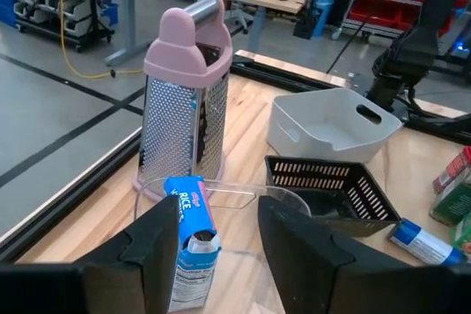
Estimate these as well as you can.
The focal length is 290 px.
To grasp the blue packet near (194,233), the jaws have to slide left.
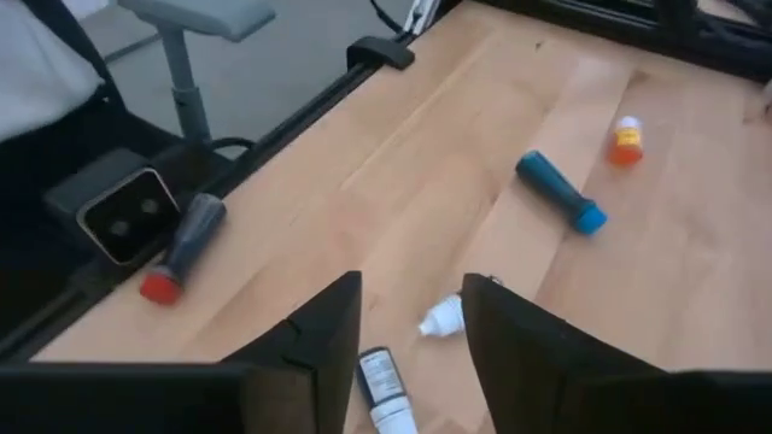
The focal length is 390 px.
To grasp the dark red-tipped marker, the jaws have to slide left.
